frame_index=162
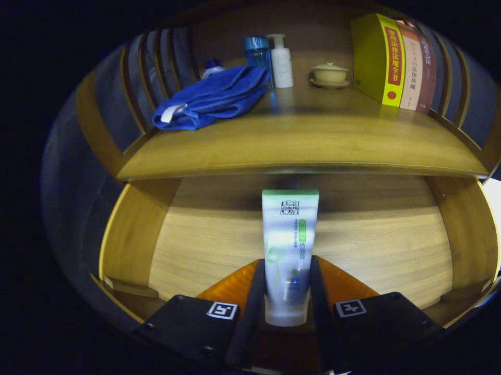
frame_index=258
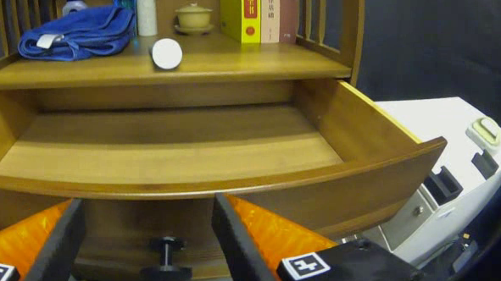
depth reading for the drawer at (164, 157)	36.8 centimeters.
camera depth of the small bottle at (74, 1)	44.3 centimeters.
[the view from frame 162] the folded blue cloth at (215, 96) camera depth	19.5 centimeters.
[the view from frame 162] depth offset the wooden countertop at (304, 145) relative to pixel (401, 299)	10.5 centimeters.
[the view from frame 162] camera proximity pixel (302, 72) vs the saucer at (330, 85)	The saucer at (330, 85).
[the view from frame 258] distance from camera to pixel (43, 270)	6.6 centimeters.
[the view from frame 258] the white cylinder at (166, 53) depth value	30.3 centimeters.
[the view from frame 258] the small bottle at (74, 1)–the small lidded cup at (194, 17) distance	28.1 centimeters.
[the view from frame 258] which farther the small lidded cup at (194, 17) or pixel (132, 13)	The small lidded cup at (194, 17).
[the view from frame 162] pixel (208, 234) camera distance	25.5 centimeters.
